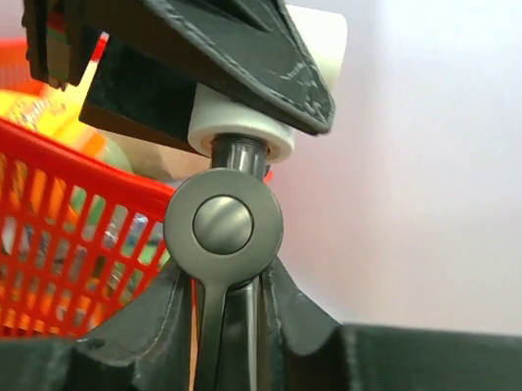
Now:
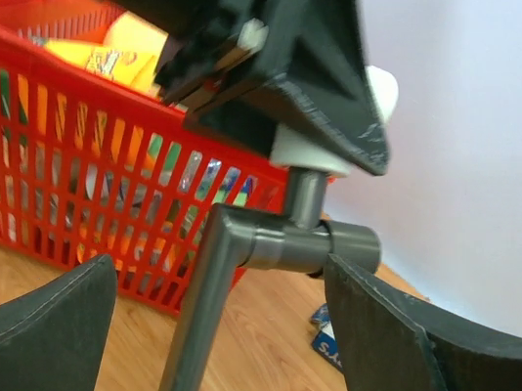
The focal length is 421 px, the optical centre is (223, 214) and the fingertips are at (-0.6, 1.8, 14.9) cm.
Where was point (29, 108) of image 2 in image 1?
out of view
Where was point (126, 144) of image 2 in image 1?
[47, 196]
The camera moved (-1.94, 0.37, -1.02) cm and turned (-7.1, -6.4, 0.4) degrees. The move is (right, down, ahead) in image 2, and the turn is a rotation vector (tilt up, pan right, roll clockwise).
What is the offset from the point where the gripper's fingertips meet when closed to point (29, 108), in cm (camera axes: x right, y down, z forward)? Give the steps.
In image 1: out of view, so can't triangulate
Depth by eye ≈ 32.4 cm
Right of the camera ≈ -15.0 cm
Down from the camera ≈ -8.3 cm
From the fingertips = (right, down, depth) − fingertips = (-15.0, -8.3, 32.4) − (-0.6, 1.8, 14.9) = (-14.4, -10.1, 17.5) cm
Between the fingers? no
